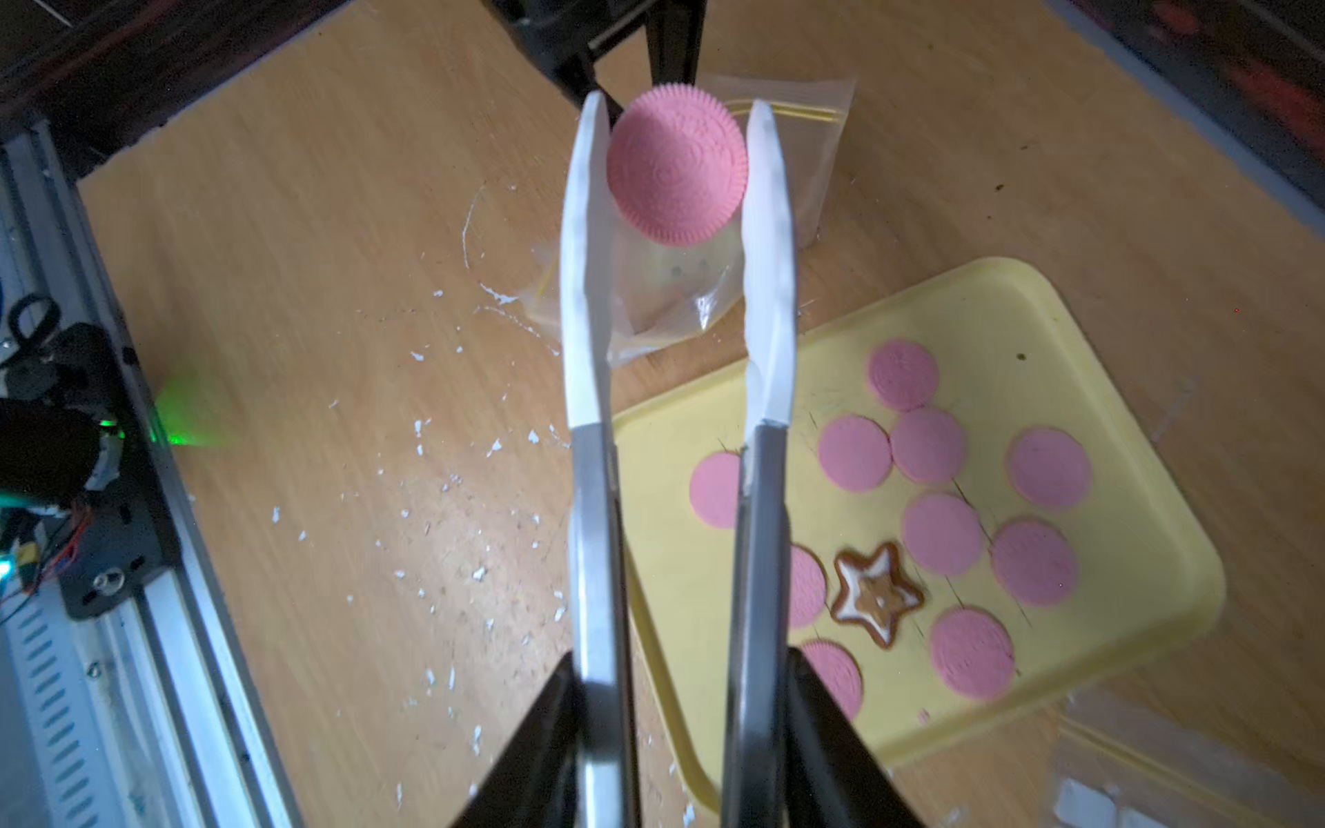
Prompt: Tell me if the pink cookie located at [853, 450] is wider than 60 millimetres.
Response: no

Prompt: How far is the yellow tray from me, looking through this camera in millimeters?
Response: The depth is 283 millimetres.

